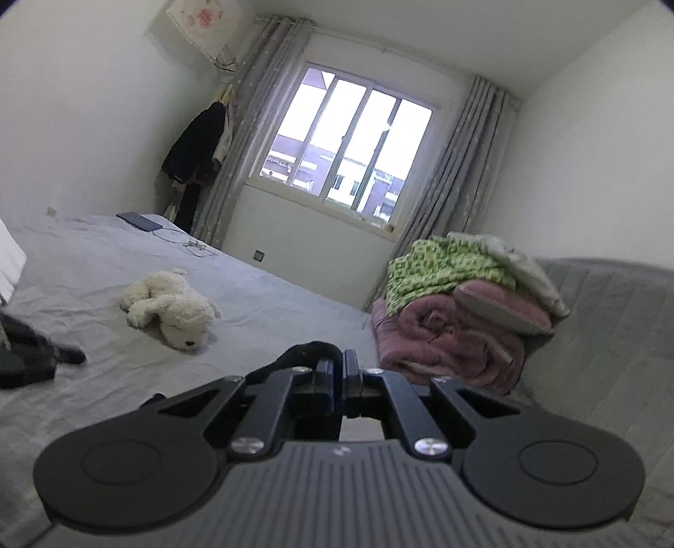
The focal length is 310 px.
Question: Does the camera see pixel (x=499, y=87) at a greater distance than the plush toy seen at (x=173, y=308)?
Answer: yes

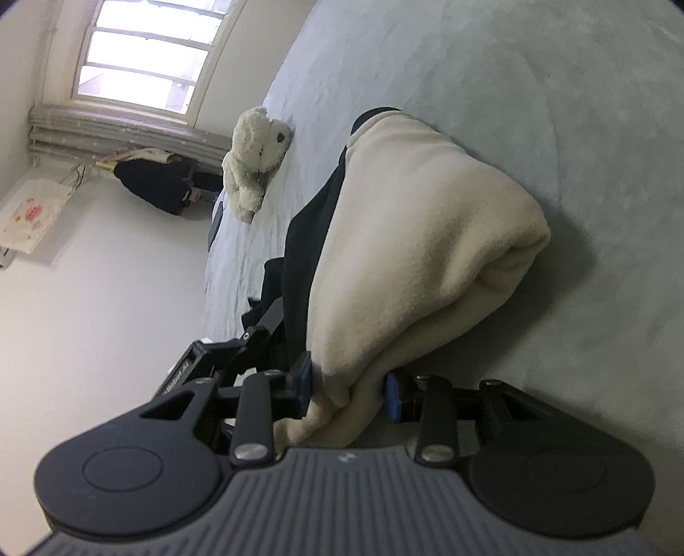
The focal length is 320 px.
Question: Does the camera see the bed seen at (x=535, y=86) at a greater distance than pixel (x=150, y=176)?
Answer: no

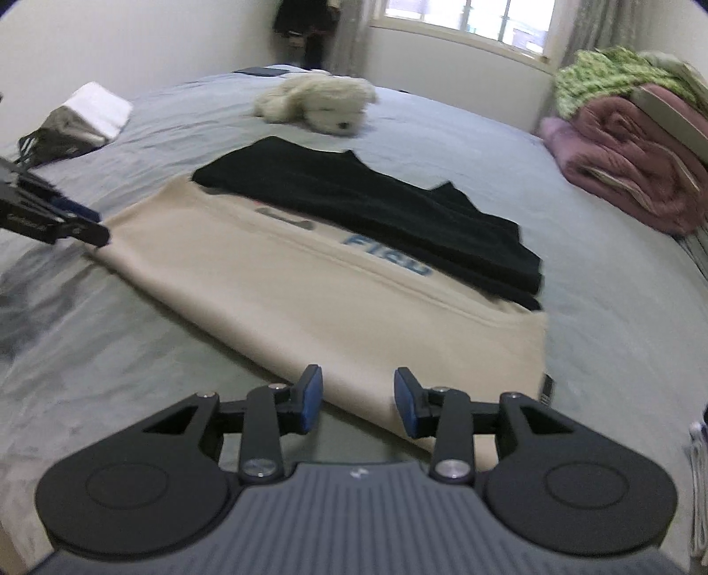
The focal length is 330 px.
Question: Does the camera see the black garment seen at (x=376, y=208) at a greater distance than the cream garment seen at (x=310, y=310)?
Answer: yes

